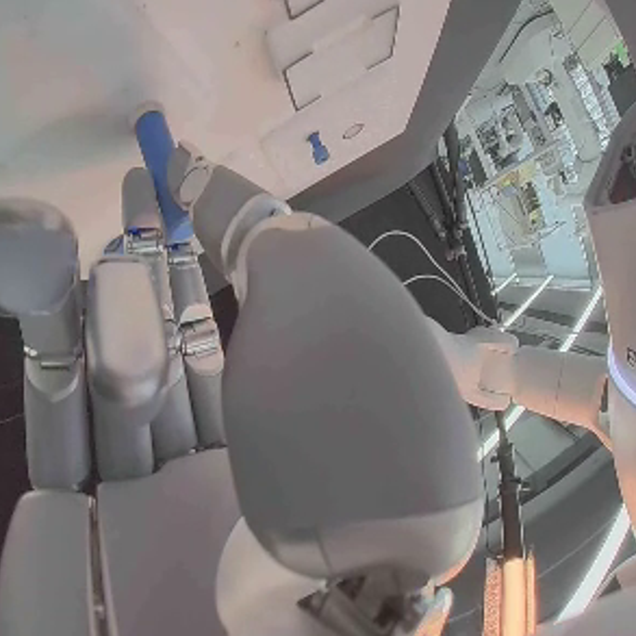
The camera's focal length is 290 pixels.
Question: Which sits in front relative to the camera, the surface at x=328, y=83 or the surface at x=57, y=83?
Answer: The surface at x=57, y=83, by the look of it.

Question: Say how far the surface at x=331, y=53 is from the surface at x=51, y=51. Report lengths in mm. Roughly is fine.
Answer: The distance is about 126 millimetres.

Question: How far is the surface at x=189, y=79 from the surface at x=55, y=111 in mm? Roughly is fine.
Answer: Looks like 65 millimetres.

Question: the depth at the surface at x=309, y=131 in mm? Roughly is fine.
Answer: I'd estimate 218 millimetres.

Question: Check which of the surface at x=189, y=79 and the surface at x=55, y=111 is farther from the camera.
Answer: The surface at x=189, y=79, by depth.

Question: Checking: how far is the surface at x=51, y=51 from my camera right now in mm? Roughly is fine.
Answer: Roughly 54 millimetres.

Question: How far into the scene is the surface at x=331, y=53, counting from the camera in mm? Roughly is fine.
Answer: Estimated at 124 millimetres.

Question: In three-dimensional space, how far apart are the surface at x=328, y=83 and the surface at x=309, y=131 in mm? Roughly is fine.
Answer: About 75 millimetres.

